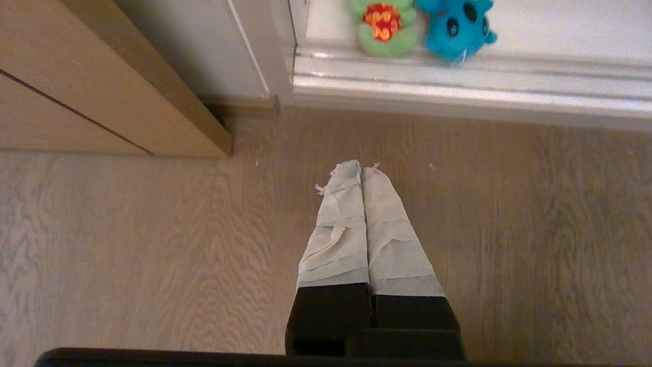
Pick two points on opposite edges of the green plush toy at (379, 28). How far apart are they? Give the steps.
Real span ~ 10.2 cm
Edge pixels: (358, 28), (414, 28)
Span in the image = 414 - 358 = 56 px
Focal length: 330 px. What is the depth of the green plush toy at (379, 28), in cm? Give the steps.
Distance from the camera = focal length * real span / span in the image = 330 * 10.2 / 56 = 60.1 cm
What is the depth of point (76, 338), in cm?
63.8
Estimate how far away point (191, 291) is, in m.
0.643
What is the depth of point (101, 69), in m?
0.331
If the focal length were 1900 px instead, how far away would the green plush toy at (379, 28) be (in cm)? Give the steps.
Distance from the camera = focal length * real span / span in the image = 1900 * 10.2 / 56 = 346.1 cm
